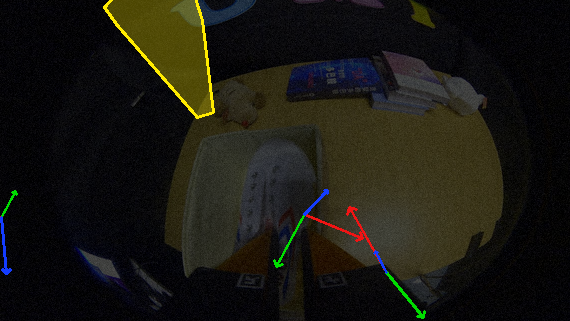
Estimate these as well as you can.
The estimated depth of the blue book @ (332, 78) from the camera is 0.394m.
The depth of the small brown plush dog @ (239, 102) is 0.454m.
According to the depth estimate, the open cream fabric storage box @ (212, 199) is 0.271m from the camera.
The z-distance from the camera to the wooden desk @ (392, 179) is 0.298m.
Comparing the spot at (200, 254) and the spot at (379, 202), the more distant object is the spot at (379, 202).
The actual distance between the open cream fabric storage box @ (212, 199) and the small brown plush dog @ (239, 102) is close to 0.335m.
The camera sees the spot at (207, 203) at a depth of 0.258m.
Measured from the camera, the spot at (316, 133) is 0.197m away.
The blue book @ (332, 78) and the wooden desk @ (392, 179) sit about 0.338m from each other.
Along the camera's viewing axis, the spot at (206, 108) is 0.633m out.
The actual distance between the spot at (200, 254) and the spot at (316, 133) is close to 0.287m.
